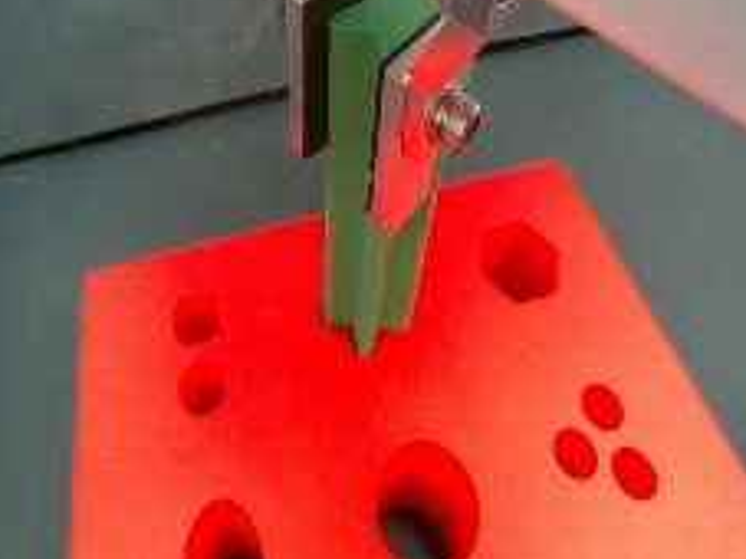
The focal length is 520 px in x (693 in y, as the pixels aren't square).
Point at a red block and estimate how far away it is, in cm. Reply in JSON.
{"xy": [596, 521], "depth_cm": 16.7}
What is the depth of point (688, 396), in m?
0.188
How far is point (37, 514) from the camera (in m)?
0.222
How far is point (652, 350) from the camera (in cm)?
19.8
